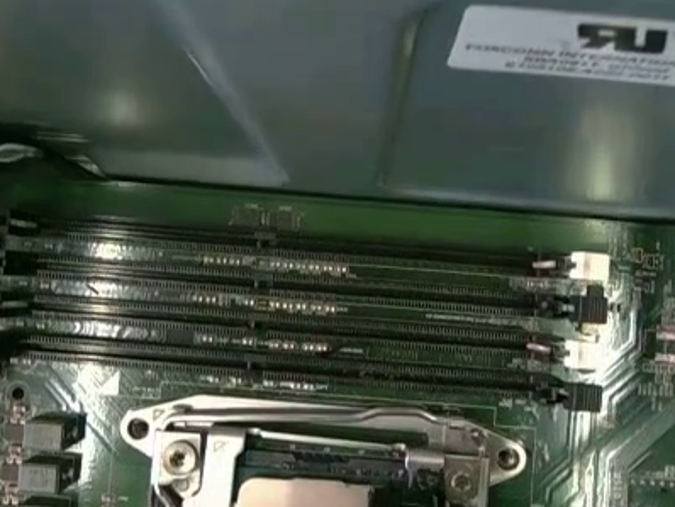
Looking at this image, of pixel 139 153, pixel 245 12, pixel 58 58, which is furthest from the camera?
pixel 139 153

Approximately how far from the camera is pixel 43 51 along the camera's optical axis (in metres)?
0.089

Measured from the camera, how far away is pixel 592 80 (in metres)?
0.073

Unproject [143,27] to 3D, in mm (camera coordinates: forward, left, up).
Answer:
(75, 22, 25)

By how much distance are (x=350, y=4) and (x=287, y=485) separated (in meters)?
0.132

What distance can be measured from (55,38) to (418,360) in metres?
0.118

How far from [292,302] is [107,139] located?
6.0 cm

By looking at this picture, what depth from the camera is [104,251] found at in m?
0.176

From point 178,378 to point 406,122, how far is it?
0.346 feet

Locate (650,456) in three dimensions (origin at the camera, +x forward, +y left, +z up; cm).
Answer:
(17.1, -8.1, -5.3)

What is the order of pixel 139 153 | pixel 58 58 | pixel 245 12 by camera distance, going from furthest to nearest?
pixel 139 153 > pixel 58 58 > pixel 245 12

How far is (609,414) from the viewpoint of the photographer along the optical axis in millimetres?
172

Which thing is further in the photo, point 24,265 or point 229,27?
point 24,265

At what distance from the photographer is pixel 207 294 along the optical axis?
0.174m

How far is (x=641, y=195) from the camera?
0.456 feet

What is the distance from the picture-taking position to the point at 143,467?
0.174 m

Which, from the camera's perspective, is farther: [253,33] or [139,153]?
[139,153]

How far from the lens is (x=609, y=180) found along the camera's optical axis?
0.412ft

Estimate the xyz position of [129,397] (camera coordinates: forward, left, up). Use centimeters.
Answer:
(17.5, 5.3, -3.7)

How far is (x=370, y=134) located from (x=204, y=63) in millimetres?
32

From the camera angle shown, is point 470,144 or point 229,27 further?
point 470,144

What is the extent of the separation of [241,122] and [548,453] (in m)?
0.118

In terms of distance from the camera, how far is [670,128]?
0.289 feet
